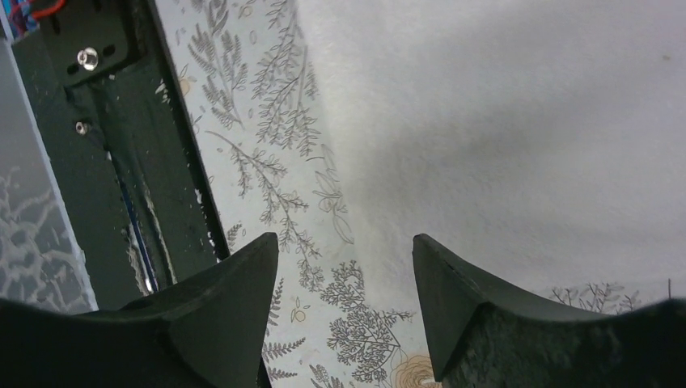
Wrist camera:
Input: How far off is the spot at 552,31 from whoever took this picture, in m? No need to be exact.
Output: It's roughly 0.17 m from the lens.
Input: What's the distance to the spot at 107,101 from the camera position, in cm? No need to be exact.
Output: The depth is 25 cm.
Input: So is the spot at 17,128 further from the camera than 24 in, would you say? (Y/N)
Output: N
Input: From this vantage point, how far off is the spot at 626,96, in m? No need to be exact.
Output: It's roughly 0.16 m from the lens.
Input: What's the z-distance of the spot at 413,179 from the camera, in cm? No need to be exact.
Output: Its depth is about 20 cm.
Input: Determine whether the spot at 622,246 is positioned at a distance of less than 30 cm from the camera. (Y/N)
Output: Y
